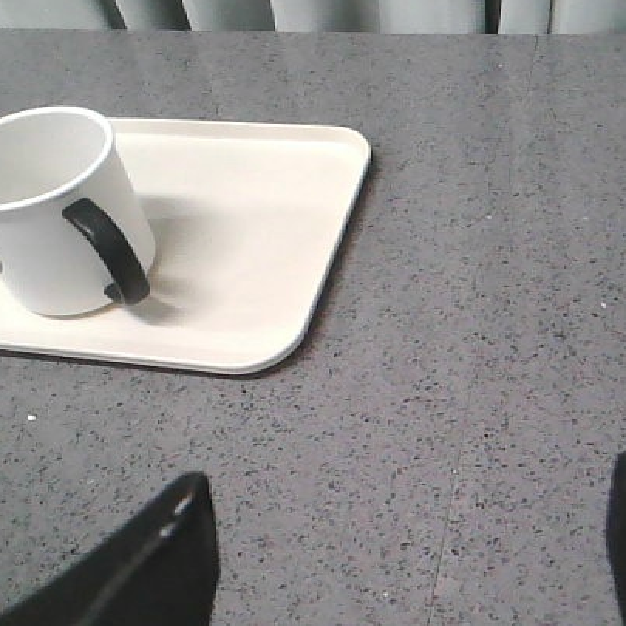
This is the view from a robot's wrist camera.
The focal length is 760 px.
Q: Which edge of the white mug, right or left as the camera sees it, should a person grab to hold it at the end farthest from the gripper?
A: Left.
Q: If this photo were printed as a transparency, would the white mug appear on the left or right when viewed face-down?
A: Right.
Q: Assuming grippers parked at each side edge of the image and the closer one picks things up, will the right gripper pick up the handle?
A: No.
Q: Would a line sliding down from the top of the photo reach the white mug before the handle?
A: Yes.
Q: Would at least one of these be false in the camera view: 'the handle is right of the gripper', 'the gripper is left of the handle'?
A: Yes.
